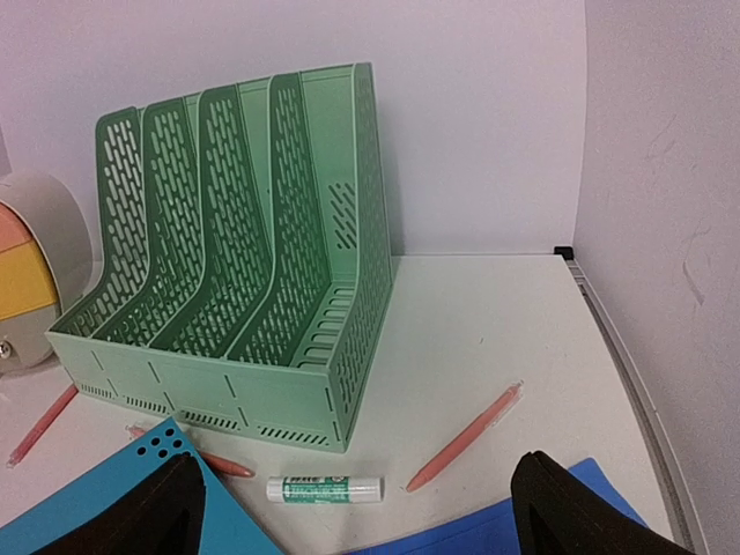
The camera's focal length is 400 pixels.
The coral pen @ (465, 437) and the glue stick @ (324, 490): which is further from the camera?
the coral pen

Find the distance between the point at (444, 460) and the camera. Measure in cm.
27.6 cm

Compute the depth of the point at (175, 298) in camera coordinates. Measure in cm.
43.9 cm

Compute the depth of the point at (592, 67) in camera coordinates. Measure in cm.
41.4 cm

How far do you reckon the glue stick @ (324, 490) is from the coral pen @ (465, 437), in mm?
119 mm

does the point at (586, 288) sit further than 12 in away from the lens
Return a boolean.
true

